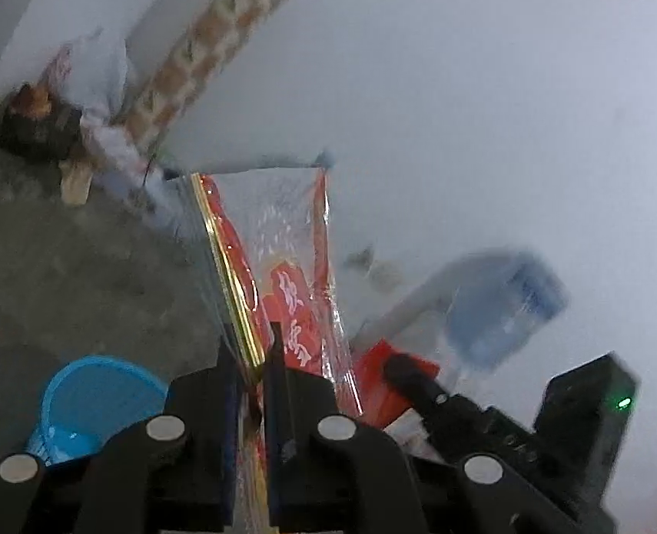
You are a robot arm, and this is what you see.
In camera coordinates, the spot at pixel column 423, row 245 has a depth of 1597 millimeters.
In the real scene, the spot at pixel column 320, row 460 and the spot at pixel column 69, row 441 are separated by 818 millimeters, point to point.
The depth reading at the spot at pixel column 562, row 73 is 1322 millimeters.
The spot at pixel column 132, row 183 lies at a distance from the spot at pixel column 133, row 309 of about 398 millimeters.
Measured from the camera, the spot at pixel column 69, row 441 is 707 millimeters away.
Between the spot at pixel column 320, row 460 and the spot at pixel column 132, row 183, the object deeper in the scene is the spot at pixel column 132, row 183.
